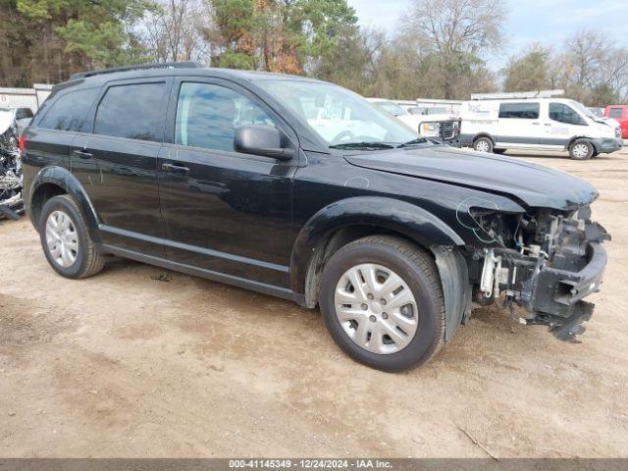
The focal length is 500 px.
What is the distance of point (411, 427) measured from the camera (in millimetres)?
2609

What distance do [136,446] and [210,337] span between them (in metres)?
1.16

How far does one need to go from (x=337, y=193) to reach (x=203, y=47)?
31.3 m

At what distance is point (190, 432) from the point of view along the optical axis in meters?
2.55

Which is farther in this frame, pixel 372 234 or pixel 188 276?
pixel 188 276

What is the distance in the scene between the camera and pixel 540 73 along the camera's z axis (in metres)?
46.9

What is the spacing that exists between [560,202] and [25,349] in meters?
3.48

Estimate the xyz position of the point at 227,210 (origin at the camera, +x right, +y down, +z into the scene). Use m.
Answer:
(-0.60, -0.17, 3.49)

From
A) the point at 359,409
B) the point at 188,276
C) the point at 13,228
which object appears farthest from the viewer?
the point at 13,228

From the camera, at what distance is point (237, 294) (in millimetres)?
4344

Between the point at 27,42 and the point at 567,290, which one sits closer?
the point at 567,290

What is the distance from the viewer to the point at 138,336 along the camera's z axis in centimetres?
357

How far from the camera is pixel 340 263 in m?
3.09

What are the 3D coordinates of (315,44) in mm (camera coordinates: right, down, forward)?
(91, -11754, 31094)

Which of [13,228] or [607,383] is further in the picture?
[13,228]

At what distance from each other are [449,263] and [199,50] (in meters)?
31.9

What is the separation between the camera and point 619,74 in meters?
50.7

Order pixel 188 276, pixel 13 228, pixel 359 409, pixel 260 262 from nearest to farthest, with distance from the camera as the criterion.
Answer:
pixel 359 409, pixel 260 262, pixel 188 276, pixel 13 228

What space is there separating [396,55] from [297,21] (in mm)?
17792

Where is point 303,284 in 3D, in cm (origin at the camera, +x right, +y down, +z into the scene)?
(-7, 32, 333)

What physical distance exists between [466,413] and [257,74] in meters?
2.68

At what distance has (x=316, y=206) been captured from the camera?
10.3 ft

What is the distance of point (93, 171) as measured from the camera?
4246 millimetres
